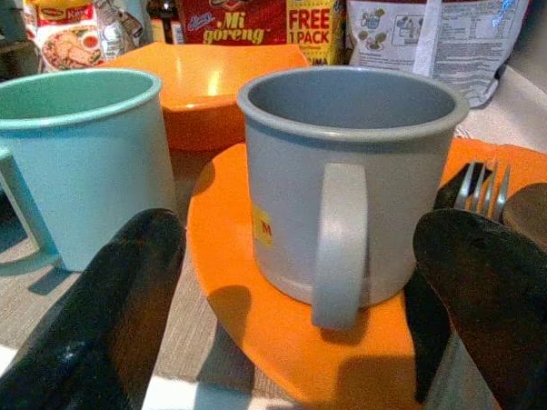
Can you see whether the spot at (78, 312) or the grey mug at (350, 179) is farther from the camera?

The grey mug at (350, 179)

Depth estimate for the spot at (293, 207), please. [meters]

~0.126 m

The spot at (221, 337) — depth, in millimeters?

~141 mm

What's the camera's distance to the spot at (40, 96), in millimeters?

~189 mm

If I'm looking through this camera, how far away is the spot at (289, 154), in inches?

~4.6 in

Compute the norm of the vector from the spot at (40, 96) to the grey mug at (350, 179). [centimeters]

~17.2 cm

